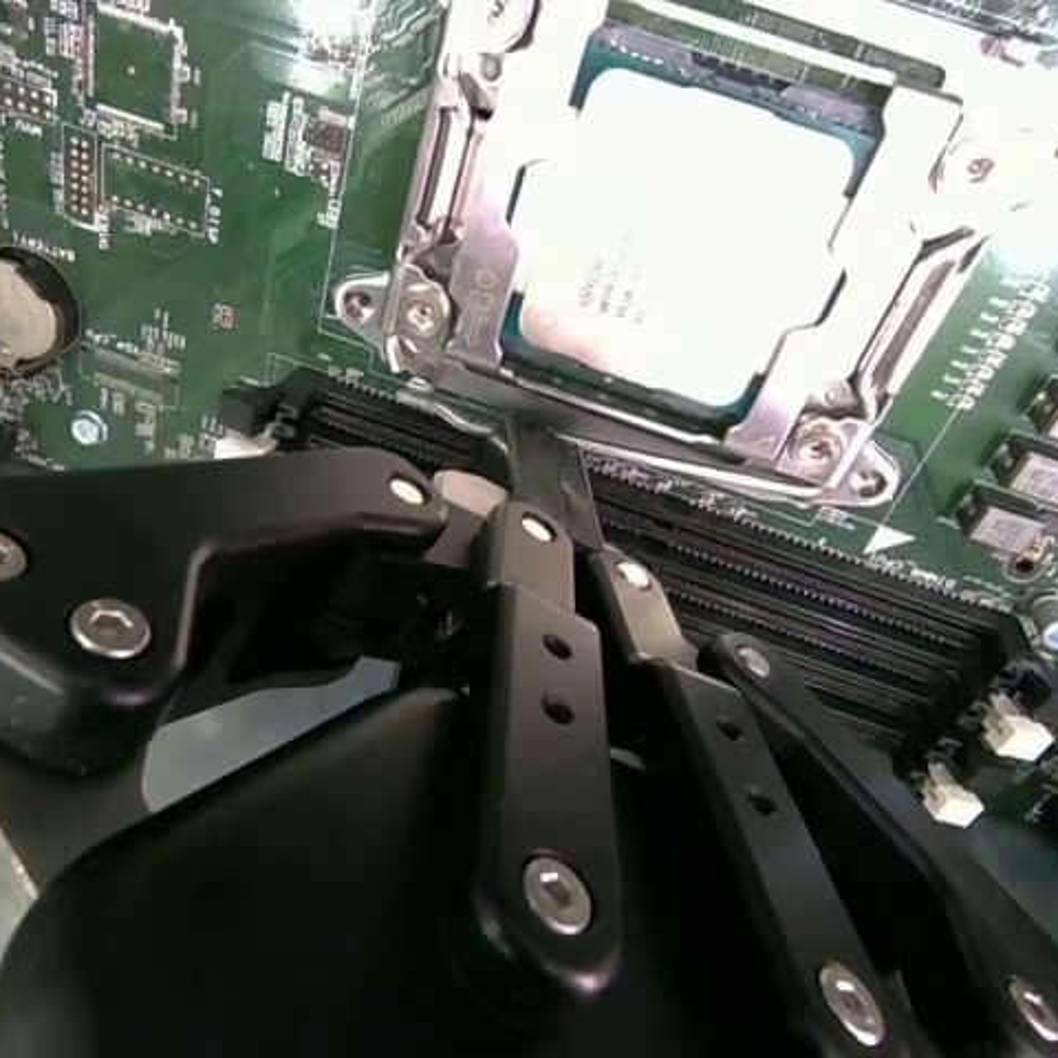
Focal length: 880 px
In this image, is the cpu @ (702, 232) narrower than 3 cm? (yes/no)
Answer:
No.
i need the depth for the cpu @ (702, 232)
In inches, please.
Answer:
About 5.1 in from the camera.
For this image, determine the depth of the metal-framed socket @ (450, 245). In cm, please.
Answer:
14.1 cm, roughly.
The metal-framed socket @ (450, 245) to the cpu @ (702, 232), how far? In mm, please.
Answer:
I'd say 39 mm.
